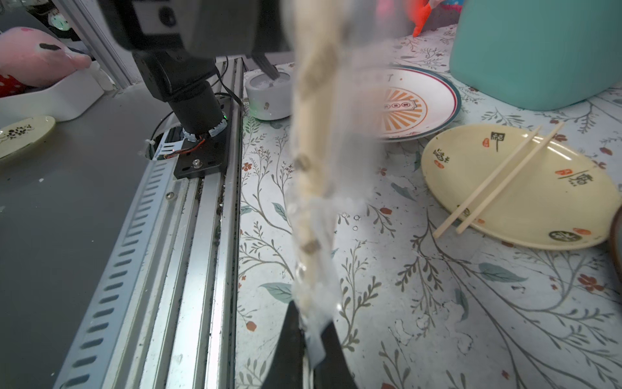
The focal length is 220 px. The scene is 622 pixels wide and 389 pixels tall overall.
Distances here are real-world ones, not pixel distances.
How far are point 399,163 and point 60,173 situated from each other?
50.9cm

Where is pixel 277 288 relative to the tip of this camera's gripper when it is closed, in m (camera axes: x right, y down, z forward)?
(-0.028, 0.028, 0.094)

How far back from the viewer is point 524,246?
18.4 centimetres

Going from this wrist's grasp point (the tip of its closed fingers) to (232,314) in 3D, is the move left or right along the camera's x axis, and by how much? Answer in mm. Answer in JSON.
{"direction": "left", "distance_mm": 65}

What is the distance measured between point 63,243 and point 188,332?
0.208 metres

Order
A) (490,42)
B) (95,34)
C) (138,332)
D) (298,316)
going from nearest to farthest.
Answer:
(298,316)
(138,332)
(490,42)
(95,34)

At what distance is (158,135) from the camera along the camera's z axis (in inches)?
14.87

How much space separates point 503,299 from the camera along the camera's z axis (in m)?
0.162

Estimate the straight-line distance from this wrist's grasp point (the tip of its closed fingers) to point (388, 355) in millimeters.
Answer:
96

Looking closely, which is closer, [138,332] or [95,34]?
[138,332]

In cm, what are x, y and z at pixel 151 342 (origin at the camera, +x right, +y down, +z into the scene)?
(-12.8, 11.4, 17.6)

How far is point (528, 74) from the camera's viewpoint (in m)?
0.272

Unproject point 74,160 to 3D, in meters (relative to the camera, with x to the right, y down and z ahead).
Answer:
(-0.390, -0.047, 0.361)

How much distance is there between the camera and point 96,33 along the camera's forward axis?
1.549ft

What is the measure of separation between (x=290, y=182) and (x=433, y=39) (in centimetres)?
48.6

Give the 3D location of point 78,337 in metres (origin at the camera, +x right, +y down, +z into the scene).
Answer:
(-0.196, 0.117, 0.185)

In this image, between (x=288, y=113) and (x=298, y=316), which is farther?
(x=288, y=113)

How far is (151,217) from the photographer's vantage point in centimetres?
25.8

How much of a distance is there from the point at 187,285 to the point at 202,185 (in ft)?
0.423

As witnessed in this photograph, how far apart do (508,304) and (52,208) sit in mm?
513

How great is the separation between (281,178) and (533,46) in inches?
13.13

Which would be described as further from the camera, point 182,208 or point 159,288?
point 182,208

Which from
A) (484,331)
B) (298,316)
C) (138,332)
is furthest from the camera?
(138,332)

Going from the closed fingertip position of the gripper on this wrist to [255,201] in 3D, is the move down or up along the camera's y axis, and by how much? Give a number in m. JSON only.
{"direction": "up", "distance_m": 0.039}

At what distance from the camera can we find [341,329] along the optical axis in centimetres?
16.4

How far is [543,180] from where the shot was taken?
0.218 meters

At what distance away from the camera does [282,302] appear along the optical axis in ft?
0.594
